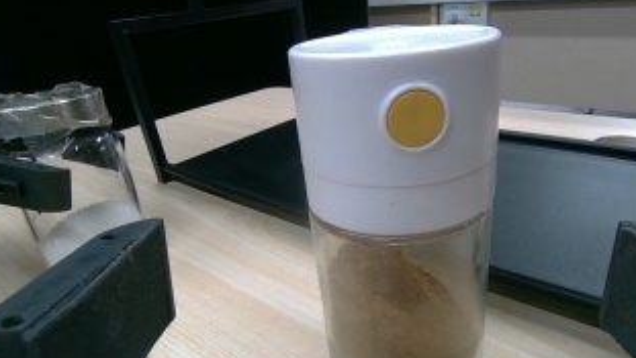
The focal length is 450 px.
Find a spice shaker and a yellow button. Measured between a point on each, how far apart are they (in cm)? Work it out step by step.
Spice shaker: at (393, 84), depth ≈ 11.4 cm
Yellow button: at (418, 113), depth ≈ 11.7 cm
Difference in the image plane ≈ 1.0 cm
Depth difference = 11.7 − 11.4 = 0.3 cm
Straight-line distance = √(difference in the image plane² + depth difference²) = √(1.0² + 0.3²) = 1.0 cm
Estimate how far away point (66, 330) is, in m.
0.06
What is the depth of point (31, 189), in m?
0.25
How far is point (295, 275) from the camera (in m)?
0.28
